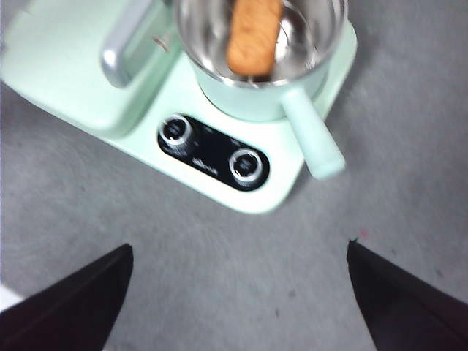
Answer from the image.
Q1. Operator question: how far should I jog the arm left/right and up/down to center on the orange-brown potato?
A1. Right: 1.3 cm; up: 8.2 cm

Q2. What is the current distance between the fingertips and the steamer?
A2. 21.3 cm

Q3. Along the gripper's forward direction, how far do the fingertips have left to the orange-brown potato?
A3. 21.9 cm

